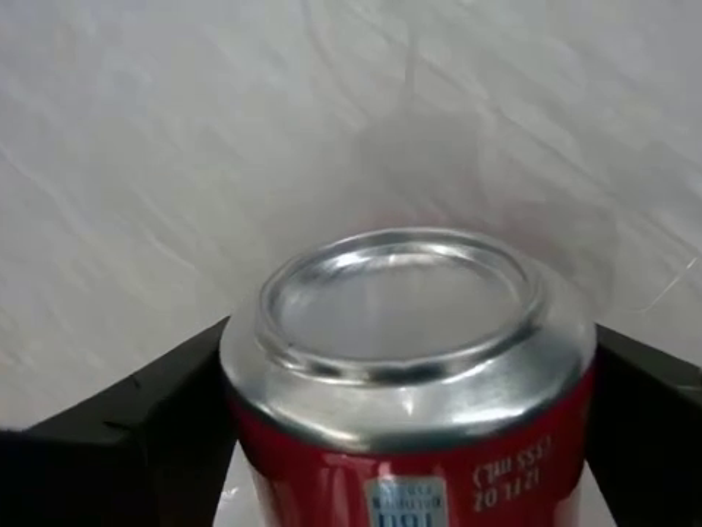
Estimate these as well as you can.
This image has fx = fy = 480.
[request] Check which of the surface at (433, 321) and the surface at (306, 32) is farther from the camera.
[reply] The surface at (306, 32).
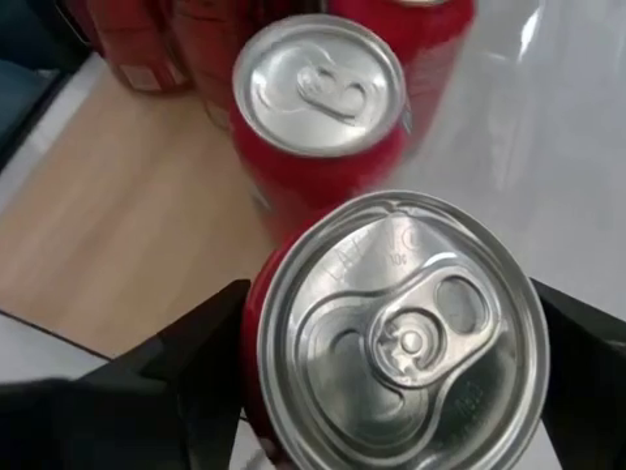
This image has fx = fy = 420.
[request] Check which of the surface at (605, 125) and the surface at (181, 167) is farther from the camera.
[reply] The surface at (605, 125).
